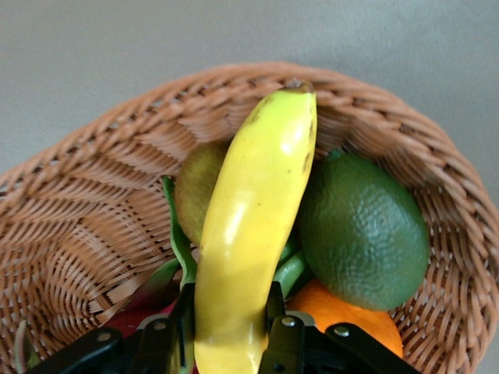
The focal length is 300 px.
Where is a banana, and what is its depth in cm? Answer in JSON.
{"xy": [263, 174], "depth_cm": 12.0}
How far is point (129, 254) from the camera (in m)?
0.23
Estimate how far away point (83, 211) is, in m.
0.21
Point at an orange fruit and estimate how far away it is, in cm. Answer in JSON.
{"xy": [314, 300], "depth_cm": 17.0}
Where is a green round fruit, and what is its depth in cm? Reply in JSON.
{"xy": [362, 227], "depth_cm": 14.5}
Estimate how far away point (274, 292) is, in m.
0.14
